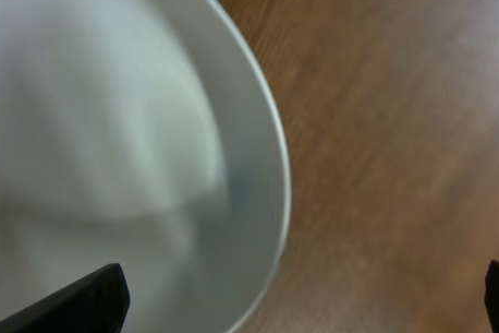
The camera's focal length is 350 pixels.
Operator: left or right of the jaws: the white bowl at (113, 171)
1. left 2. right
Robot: 1.
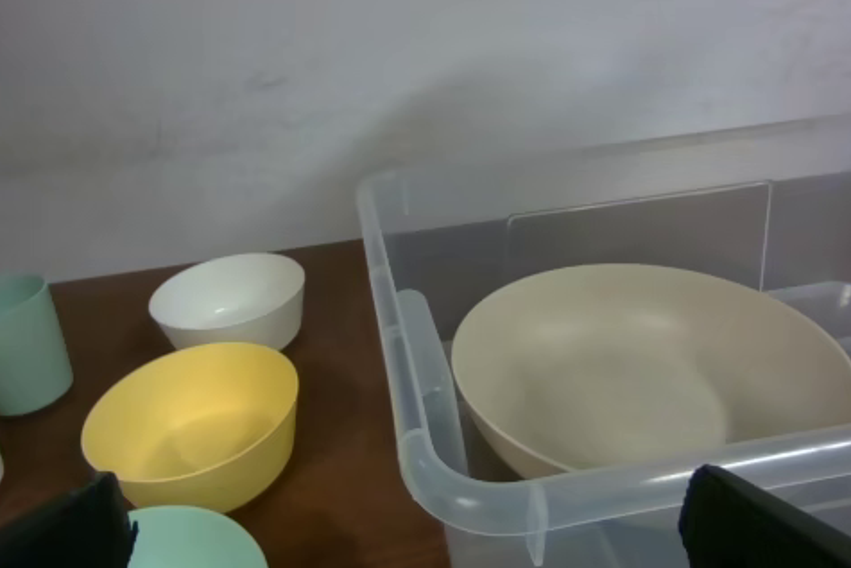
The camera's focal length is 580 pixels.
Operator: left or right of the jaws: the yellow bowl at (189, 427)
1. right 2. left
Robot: 2.
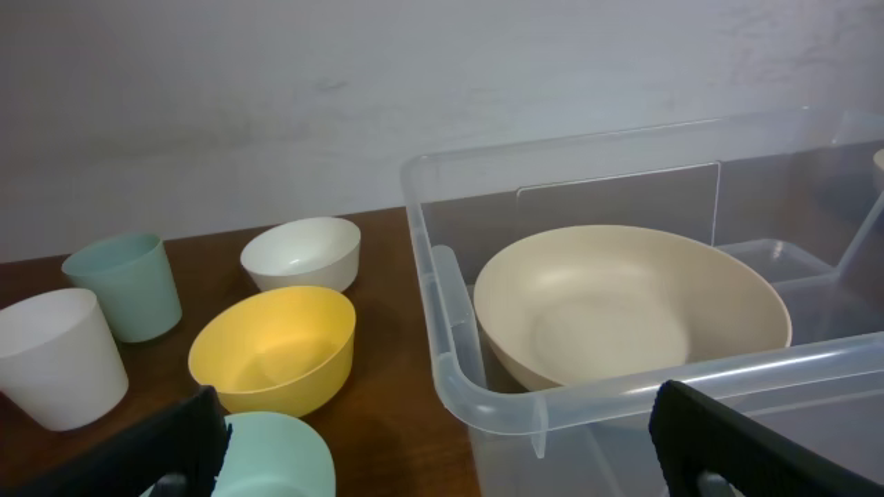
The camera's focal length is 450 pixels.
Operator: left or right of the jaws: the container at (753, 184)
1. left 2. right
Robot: 2.
